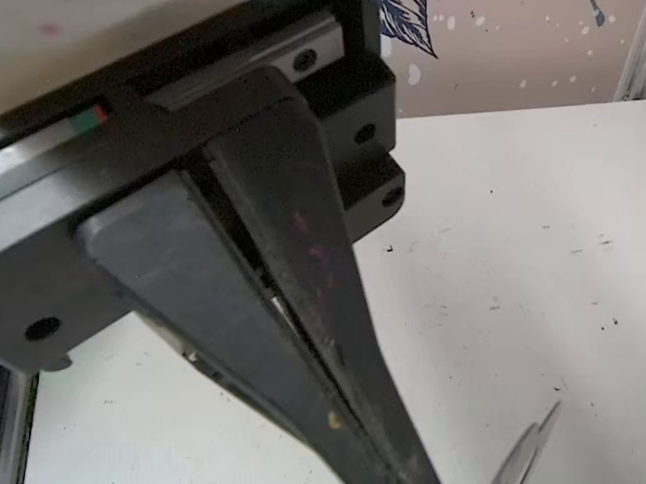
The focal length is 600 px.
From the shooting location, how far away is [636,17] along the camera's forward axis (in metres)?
0.741

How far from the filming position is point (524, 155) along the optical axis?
65.4cm

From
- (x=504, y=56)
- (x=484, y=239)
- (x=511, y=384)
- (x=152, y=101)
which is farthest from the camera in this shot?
(x=504, y=56)

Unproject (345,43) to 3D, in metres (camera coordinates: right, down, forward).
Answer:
(0.006, -0.043, 0.140)

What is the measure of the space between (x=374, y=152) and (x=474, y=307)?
36.8 centimetres

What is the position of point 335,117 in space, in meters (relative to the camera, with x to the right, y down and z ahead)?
(0.004, -0.028, 0.144)

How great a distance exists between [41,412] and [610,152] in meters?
0.604

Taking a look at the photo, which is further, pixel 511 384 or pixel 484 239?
pixel 484 239

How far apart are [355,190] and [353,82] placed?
0.030 m

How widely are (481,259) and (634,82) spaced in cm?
45.9

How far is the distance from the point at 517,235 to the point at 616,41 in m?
0.388

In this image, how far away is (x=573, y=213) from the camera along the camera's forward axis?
586mm

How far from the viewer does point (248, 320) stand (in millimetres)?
110

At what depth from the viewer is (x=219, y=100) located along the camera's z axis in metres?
0.120

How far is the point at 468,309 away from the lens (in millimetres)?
502

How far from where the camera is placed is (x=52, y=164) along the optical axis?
117 mm

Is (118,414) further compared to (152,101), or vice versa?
(118,414)

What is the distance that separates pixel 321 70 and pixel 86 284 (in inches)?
2.53

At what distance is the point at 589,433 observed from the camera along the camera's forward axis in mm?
417

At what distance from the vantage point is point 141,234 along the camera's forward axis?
11.1 centimetres

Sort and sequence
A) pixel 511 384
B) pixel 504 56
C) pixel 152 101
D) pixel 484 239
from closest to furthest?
pixel 152 101, pixel 511 384, pixel 484 239, pixel 504 56

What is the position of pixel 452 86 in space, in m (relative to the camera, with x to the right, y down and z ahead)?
(0.176, -0.194, 0.772)
